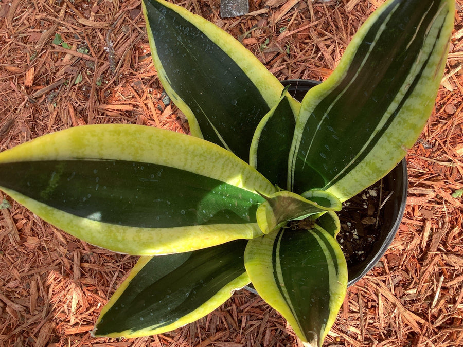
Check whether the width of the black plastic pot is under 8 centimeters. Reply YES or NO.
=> NO
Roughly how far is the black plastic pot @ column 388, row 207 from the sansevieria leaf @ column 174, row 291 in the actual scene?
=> around 21.1 centimeters
